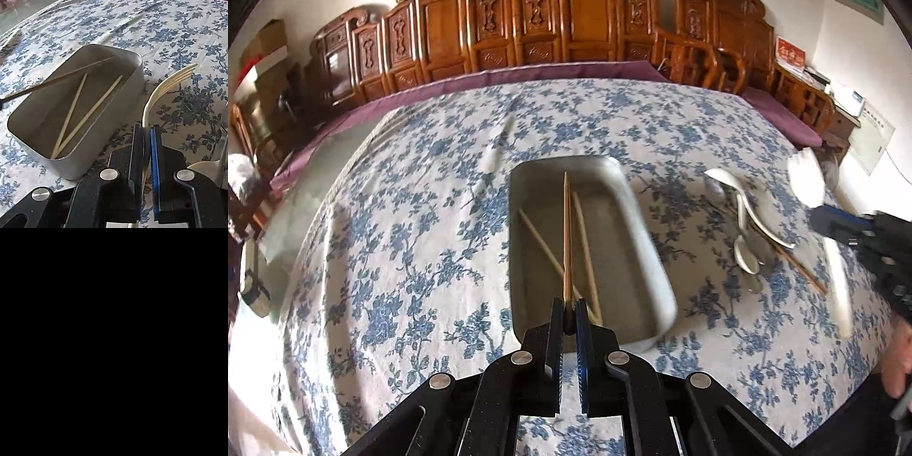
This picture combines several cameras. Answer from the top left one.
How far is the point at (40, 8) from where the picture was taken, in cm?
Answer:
Roughly 71.4 centimeters
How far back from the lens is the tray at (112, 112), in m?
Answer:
Roughly 0.281 meters
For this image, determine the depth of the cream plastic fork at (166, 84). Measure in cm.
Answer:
Roughly 16.8 centimeters
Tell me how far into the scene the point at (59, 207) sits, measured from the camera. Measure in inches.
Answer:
Roughly 3.1 inches
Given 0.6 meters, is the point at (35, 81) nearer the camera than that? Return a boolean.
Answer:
True
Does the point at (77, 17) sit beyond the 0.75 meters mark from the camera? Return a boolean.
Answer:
False
